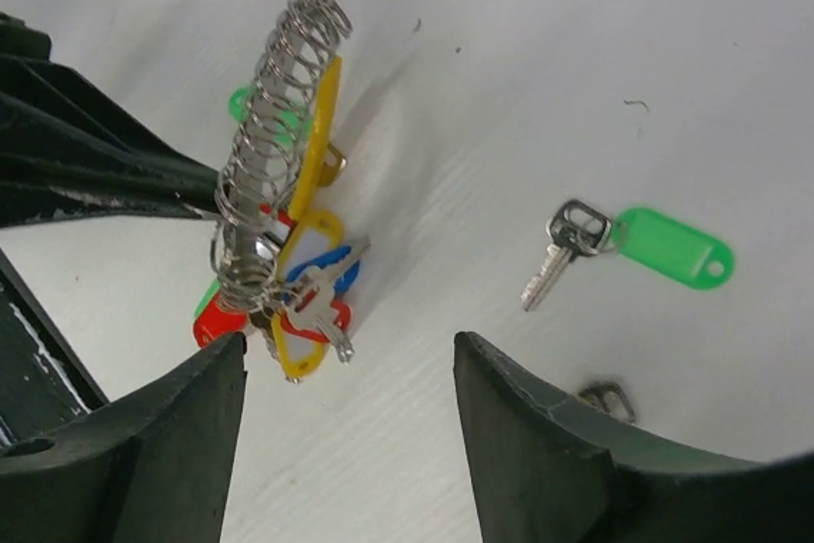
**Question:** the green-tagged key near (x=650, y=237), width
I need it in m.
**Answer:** 0.021 metres

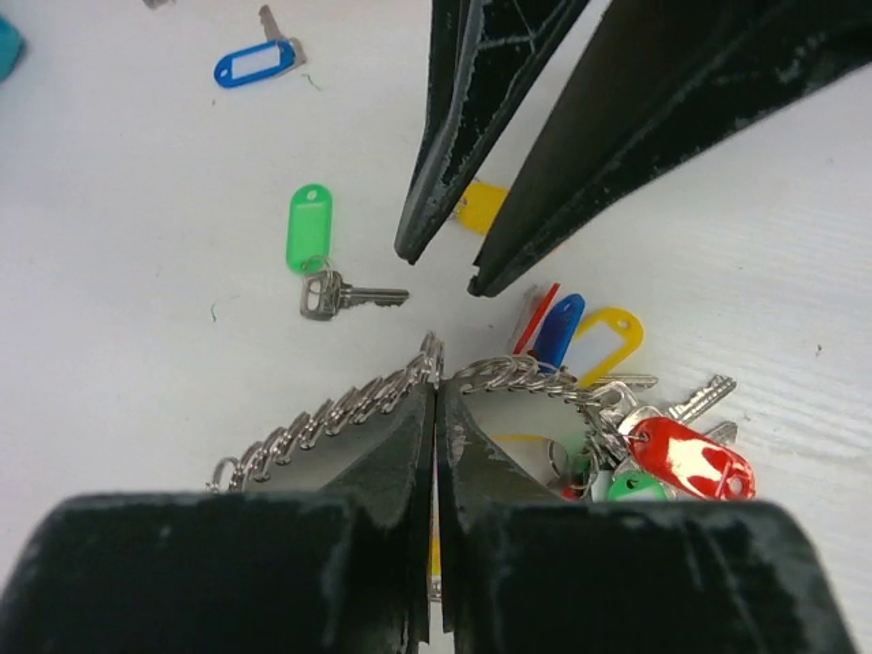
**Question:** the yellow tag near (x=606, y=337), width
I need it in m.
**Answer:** 0.022 metres

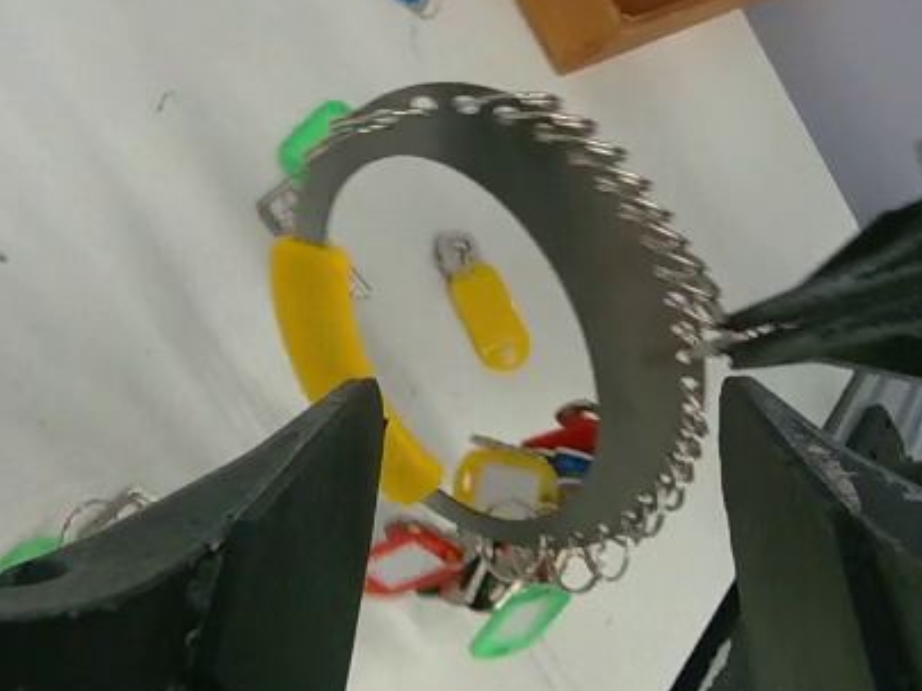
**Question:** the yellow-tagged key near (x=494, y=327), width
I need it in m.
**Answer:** 0.023 metres

